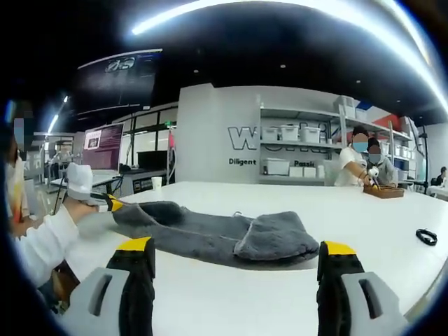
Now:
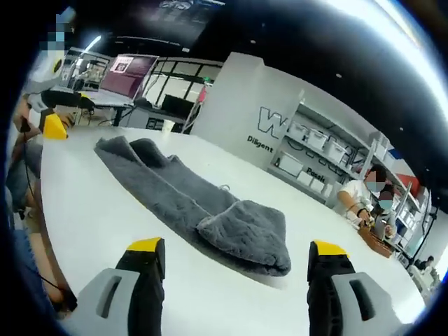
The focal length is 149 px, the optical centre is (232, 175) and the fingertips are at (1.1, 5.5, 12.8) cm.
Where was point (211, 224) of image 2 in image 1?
[244, 246]
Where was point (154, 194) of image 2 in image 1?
[186, 243]
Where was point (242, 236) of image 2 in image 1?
[271, 242]
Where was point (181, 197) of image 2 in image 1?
[208, 237]
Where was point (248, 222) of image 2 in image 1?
[270, 230]
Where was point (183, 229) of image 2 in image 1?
[225, 259]
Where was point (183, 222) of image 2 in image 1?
[222, 254]
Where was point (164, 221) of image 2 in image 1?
[206, 260]
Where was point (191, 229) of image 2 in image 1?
[231, 256]
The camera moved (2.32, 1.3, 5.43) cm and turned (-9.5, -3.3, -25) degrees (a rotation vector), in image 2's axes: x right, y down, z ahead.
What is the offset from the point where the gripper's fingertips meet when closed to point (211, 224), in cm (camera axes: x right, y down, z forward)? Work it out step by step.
In image 1: (244, 246)
Lens distortion: small
With the camera's turn undone = (244, 246) rotated by (9.5, 3.3, 25) degrees = (227, 219)
Disparity in x = 227 - 211 = 16 px
Pixels from centre = 227 - 232 = -5 px
Depth = (focal length * move right - pixels from centre * move ahead) / disparity = (149 * 2.32 - (-5) * 5.43) / 16 = (345.68 - (-27.15)) / 16 = 372.83 / 16 = 23.3 cm
Right of the camera: about -3.4 cm
Down from the camera: about 8.2 cm
From the fingertips = (right, down, depth) - fingertips = (-3.4, 8.2, 23.3) - (1.1, 5.5, 12.8) = (-4.5, 2.7, 10.5) cm
Between the fingers? no
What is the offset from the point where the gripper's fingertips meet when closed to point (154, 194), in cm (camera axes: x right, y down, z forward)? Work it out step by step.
In image 1: (186, 243)
Lens distortion: large, but it has little effect on this depth
With the camera's turn undone = (186, 243) rotated by (9.5, 3.3, 25) degrees = (179, 193)
Disparity in x = 179 - 154 = 25 px
Pixels from centre = 179 - 232 = -53 px
Depth = (focal length * move right - pixels from centre * move ahead) / disparity = (149 * 2.32 - (-53) * 5.43) / 25 = (345.68 - (-287.79)) / 25 = 633.47 / 25 = 25.3 cm
Right of the camera: about -14.7 cm
Down from the camera: about 3.7 cm
From the fingertips = (right, down, depth) - fingertips = (-14.7, 3.7, 25.3) - (1.1, 5.5, 12.8) = (-15.8, -1.8, 12.5) cm
Between the fingers? no
